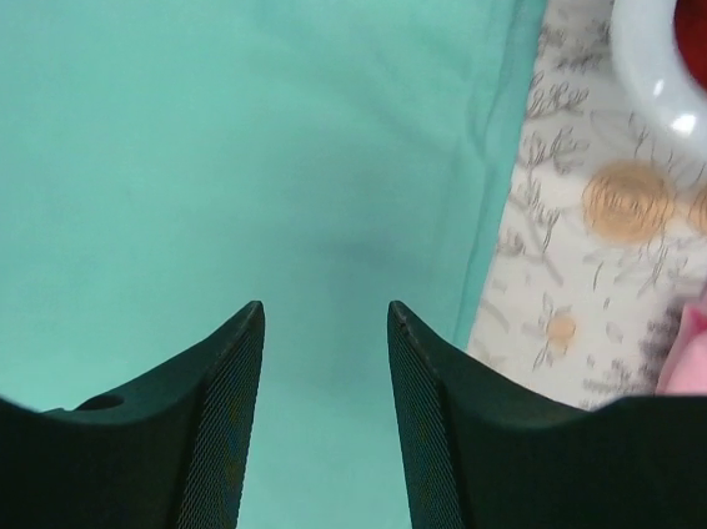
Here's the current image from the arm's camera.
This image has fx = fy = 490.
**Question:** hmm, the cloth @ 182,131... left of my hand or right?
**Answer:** Left.

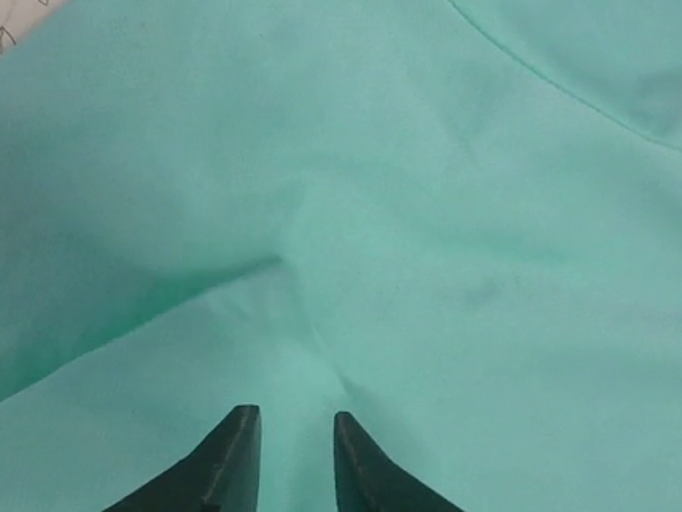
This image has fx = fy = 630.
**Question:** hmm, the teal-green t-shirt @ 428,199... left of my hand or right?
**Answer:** Right.

